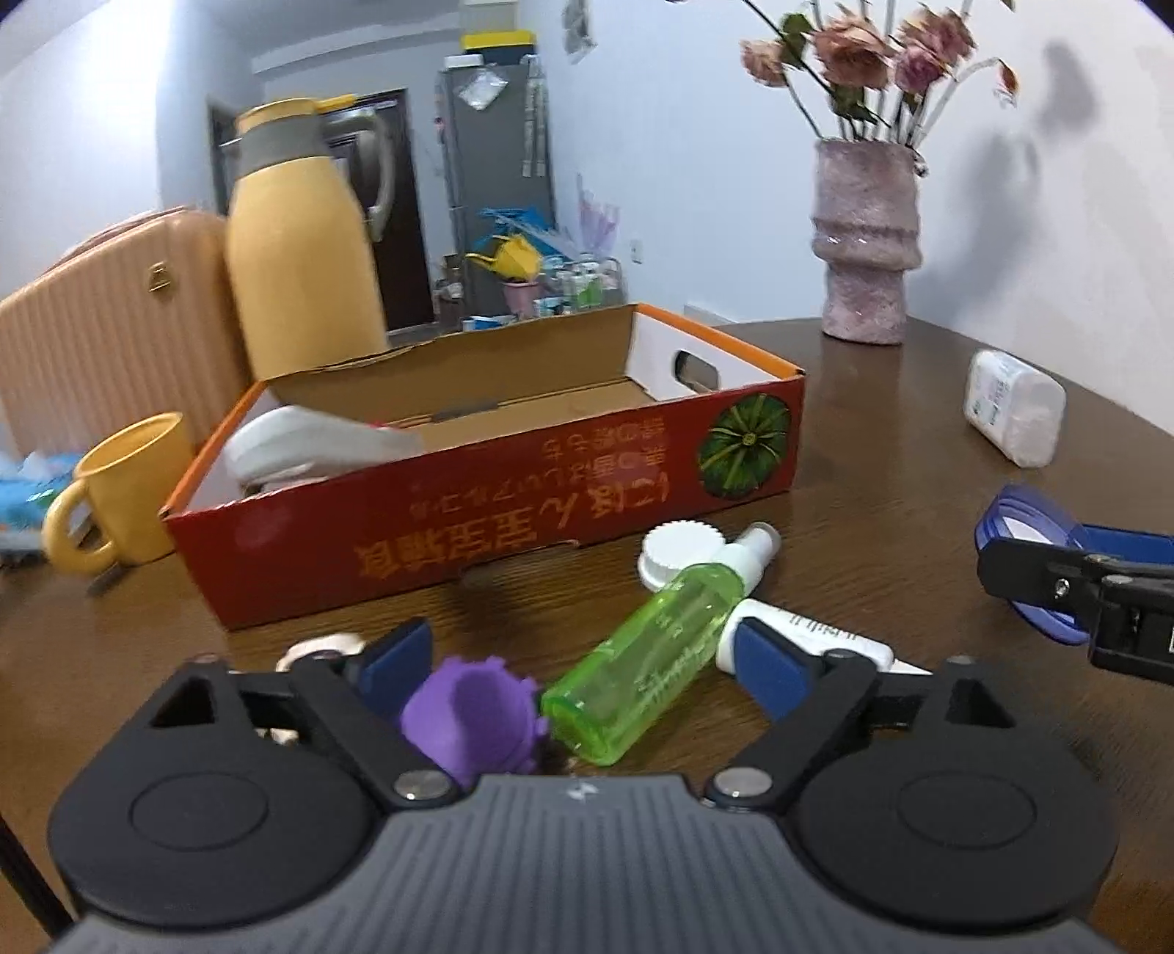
If this photo were rotated 180 degrees, which side of the green bottle at [605, 704] would the yellow mug be on: left or right?
Answer: right
Copying the photo's arrangement of the green bottle at [605, 704] and the yellow mug onto a shelf, which side would the green bottle at [605, 704] occupy, left or right?
Answer: right
If the rule is 'grab the yellow mug unless it is closer to the camera than the green bottle at [605, 704]', should the yellow mug be grabbed?
Answer: yes
